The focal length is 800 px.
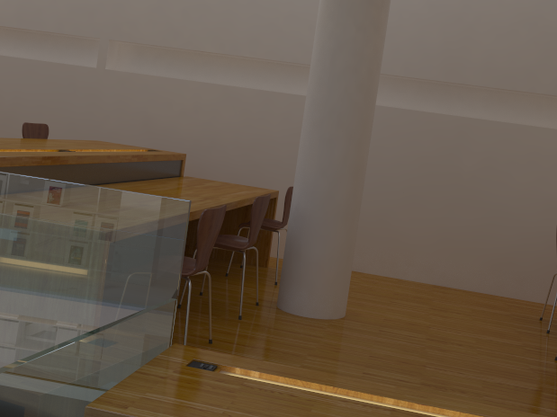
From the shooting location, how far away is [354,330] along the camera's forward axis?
4.62 metres

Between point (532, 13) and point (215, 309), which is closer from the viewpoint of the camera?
point (215, 309)

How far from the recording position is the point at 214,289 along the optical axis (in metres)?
5.18

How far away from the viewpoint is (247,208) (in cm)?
623

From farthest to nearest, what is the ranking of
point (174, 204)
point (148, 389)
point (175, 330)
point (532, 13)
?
point (532, 13)
point (175, 330)
point (174, 204)
point (148, 389)

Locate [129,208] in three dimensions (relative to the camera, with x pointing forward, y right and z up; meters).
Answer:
(3.05, -0.57, 0.00)

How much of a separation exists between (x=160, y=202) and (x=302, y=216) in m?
1.83

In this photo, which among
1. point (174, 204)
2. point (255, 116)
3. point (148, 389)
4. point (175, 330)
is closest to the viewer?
point (148, 389)

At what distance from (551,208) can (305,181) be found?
2.50m

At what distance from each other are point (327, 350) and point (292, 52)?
126 inches

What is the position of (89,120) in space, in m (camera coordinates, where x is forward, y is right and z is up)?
(7.01, -1.66, 0.77)

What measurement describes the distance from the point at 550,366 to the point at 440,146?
2.42m

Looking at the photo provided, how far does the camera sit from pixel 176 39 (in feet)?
22.3

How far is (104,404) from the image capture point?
236cm

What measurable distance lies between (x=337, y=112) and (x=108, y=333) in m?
2.47

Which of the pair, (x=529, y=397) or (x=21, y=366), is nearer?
(x=21, y=366)

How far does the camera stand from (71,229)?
3094 mm

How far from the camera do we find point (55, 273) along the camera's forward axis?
123 inches

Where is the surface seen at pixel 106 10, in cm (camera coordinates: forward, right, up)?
(691, -150, 173)

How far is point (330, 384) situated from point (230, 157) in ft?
13.5

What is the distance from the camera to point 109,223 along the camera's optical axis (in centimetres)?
307

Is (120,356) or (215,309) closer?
(120,356)

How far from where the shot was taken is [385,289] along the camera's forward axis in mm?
5986
